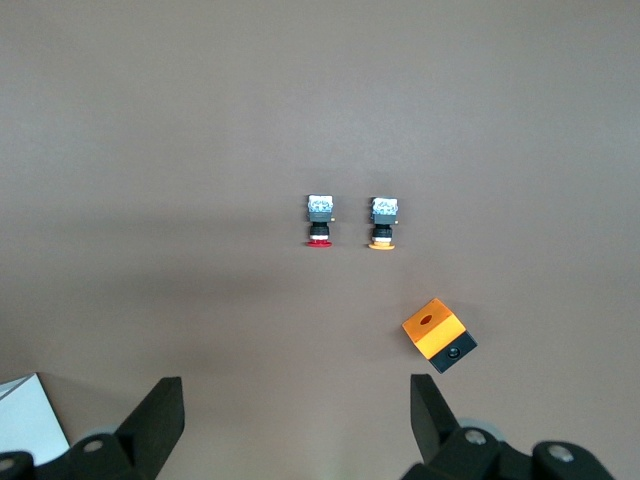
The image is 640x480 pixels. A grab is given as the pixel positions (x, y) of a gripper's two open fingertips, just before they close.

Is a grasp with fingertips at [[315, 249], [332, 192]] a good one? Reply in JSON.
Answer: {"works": true}

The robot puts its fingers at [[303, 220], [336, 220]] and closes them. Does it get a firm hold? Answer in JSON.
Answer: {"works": true}

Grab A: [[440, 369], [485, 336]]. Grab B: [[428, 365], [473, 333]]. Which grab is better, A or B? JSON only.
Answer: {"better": "B", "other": "slips"}

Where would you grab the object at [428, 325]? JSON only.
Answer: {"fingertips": [[416, 354], [463, 318]]}

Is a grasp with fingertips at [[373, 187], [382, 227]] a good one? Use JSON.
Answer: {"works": false, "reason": "finger_hits_object"}

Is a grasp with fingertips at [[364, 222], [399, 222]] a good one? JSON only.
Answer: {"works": true}

